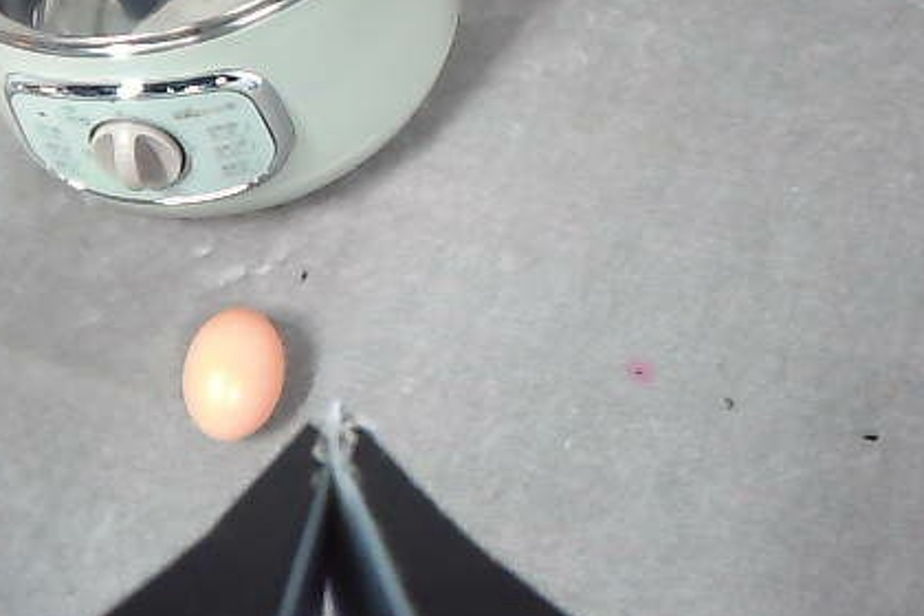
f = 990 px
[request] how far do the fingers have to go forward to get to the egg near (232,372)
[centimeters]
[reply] Roughly 25 centimeters ahead of the tips.
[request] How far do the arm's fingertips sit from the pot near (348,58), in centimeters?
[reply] roughly 30 centimeters
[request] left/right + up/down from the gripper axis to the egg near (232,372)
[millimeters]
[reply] Move the gripper 46 millimeters to the left and 123 millimeters down.
